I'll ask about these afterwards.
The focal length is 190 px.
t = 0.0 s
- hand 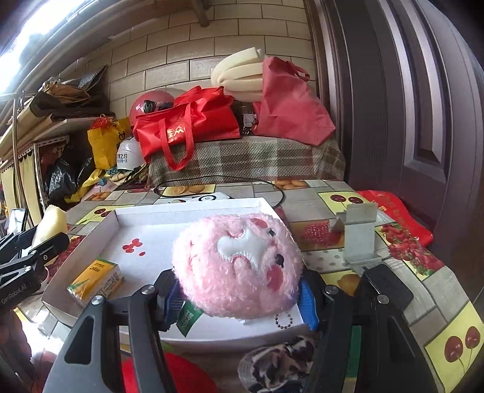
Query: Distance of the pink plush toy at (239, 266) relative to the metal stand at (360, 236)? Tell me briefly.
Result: Somewhere around 22.5 centimeters.
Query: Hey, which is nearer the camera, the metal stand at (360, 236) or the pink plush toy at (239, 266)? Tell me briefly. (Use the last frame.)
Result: The pink plush toy, it seems.
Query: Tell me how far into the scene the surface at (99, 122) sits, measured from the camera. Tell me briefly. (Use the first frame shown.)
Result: The depth is 61.9 centimeters.
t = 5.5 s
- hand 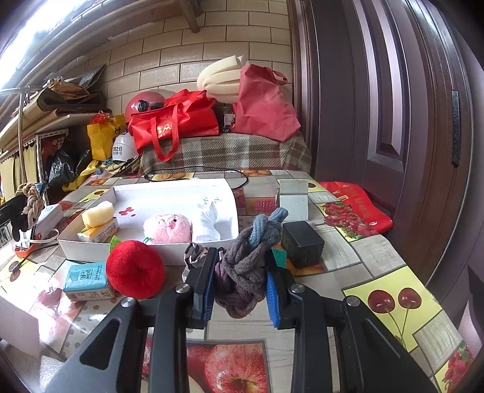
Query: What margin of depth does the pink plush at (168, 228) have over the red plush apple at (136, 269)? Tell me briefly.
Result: That's about 8.3 centimeters.
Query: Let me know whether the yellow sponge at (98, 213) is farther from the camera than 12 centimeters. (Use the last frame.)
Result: Yes
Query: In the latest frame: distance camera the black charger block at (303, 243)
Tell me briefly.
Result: That's 21.9 centimeters.
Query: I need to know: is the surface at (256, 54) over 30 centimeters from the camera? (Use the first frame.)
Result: Yes
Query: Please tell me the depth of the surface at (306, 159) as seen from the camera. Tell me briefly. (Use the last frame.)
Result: Looks like 70.5 centimeters.
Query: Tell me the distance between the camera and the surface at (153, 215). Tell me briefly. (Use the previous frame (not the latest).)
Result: Somewhere near 32.1 centimeters.
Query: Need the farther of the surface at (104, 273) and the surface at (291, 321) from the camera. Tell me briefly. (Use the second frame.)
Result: the surface at (104, 273)
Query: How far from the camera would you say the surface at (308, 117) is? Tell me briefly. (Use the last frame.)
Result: The surface at (308, 117) sits about 72.4 centimeters away.
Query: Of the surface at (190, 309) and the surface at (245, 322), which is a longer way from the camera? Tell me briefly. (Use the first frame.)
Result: The surface at (245, 322), it's more distant.
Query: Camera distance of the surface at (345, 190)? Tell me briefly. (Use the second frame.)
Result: Approximately 64.9 centimeters.
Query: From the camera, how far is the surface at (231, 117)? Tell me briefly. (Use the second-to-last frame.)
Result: Close to 61.1 centimeters.
